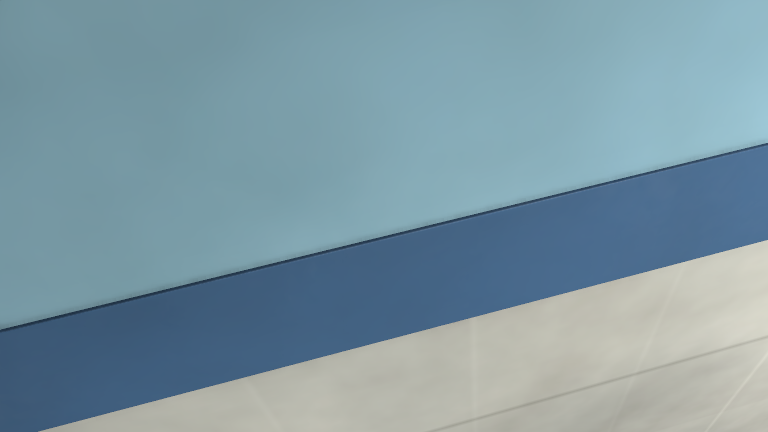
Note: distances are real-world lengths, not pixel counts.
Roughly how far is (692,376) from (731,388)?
0.173 meters

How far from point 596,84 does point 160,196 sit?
386 mm

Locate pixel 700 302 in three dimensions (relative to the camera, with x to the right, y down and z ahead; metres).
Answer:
(0.486, 0.133, 0.553)

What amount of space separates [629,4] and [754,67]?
165mm

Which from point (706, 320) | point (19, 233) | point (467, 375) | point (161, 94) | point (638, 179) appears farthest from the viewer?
point (706, 320)

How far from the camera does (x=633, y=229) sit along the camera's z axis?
0.424 meters

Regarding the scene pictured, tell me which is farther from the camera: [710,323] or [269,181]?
[710,323]

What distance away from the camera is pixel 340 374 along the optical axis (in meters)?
0.482

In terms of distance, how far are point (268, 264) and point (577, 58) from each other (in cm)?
33.4

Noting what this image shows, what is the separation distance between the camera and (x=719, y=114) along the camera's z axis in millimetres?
360

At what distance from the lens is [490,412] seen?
625 mm

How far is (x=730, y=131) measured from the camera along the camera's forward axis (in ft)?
1.231

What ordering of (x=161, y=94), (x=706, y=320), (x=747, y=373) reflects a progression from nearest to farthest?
(x=161, y=94) → (x=706, y=320) → (x=747, y=373)

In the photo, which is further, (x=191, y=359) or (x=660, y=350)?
(x=660, y=350)

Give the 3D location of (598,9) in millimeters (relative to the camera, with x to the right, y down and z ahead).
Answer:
(168, -161, 282)

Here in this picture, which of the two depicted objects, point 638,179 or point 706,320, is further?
point 706,320

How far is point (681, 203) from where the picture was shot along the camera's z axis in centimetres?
41.5

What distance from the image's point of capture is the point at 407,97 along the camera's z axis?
11.49 inches

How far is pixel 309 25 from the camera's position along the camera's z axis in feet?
0.823

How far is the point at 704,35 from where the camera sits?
310 millimetres

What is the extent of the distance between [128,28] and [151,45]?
1.5 cm

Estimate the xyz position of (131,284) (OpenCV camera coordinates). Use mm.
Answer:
(-239, 65, 341)

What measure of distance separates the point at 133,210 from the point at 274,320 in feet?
0.580
